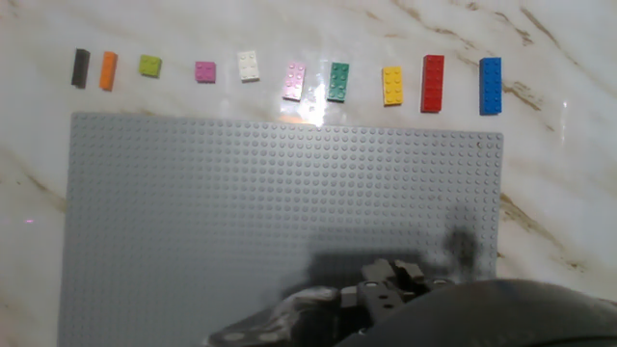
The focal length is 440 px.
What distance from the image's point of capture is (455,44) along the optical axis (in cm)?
39.1

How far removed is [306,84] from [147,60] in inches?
5.50

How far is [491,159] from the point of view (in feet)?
1.27

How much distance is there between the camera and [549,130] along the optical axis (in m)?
0.39

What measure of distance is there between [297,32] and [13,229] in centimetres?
30.6

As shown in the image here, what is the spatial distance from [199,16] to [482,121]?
0.27 m

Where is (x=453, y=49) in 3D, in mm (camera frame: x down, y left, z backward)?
(-113, -124, -391)

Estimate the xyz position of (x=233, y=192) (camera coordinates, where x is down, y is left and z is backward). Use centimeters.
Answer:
(1.4, 7.2, -38.6)

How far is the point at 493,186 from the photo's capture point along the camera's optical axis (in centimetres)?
38.7

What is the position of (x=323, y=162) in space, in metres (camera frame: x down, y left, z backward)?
(-0.013, -0.008, -0.388)

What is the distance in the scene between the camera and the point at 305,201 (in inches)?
15.18

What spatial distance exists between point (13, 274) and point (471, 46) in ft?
1.48

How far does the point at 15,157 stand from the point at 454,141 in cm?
38.8

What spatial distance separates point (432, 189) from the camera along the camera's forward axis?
15.21 inches

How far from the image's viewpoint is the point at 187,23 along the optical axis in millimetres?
391

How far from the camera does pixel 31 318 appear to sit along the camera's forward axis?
38.4 cm

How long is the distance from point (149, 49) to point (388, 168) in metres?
0.24

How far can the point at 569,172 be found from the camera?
390mm
